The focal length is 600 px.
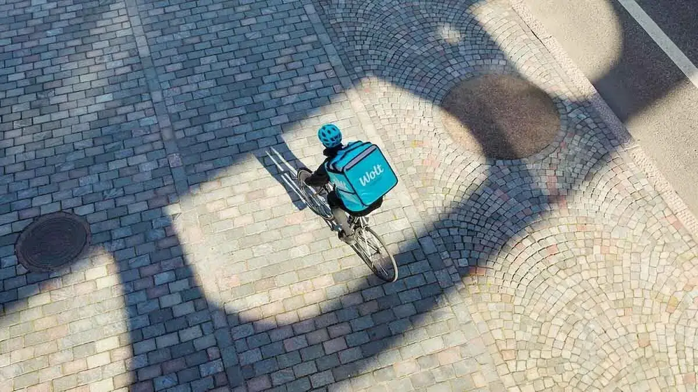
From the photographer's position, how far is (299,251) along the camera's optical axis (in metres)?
8.46

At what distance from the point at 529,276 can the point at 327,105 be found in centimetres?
416

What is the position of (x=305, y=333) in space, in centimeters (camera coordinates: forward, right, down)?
(784, -56, 179)

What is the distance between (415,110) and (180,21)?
4521 millimetres

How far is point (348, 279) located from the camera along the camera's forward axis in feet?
27.2

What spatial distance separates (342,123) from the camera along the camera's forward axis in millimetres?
9695

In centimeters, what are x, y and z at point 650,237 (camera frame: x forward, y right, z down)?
(881, 439, 60)

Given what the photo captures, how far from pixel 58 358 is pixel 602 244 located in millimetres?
7478

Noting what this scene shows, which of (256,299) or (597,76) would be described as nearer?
(256,299)

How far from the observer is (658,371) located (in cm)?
772

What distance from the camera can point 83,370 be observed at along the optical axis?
24.6 ft

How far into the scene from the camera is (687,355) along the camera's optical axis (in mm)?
7859

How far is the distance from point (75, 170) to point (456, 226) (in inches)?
225

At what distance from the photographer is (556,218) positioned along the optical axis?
350 inches

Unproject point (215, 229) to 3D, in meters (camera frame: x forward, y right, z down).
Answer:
(8.59, -1.90, 0.47)

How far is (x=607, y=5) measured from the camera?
464 inches

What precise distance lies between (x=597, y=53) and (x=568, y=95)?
1342 mm

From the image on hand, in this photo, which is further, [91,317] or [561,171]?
[561,171]

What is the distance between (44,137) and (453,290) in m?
6.62

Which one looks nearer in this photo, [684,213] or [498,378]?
[498,378]

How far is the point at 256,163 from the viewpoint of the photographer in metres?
9.25
